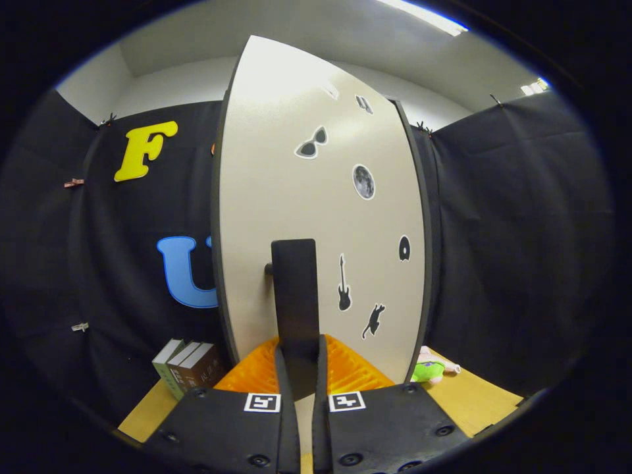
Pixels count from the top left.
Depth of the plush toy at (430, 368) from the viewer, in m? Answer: 0.278 m
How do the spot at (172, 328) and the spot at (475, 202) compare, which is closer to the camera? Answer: the spot at (172, 328)
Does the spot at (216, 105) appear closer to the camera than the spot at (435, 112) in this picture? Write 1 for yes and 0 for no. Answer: 1
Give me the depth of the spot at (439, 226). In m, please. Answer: 1.079 m
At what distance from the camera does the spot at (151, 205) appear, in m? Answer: 0.564 m
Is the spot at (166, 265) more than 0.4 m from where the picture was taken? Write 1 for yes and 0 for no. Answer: 1
